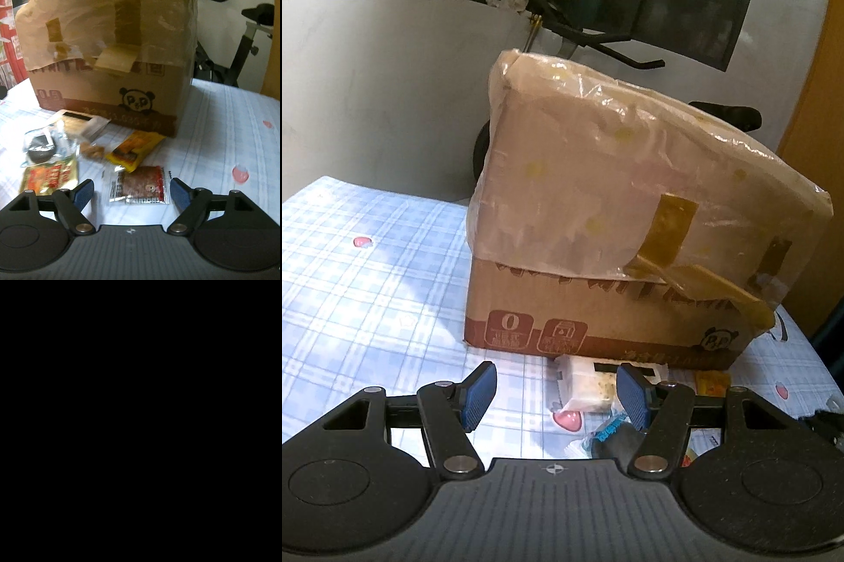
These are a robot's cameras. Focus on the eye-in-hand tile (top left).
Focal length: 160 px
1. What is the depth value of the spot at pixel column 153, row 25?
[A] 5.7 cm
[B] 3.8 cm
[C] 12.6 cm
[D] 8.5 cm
[C] 12.6 cm
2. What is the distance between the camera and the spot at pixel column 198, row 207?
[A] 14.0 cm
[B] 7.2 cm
[B] 7.2 cm
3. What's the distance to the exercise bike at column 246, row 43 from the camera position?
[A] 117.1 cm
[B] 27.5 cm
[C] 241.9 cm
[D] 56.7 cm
[D] 56.7 cm
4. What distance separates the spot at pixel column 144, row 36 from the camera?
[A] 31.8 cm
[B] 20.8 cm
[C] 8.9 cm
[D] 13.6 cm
[D] 13.6 cm
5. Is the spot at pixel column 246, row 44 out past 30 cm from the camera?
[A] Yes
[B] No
[A] Yes
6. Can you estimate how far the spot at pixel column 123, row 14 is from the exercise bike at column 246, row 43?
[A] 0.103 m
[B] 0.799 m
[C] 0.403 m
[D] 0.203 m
[B] 0.799 m
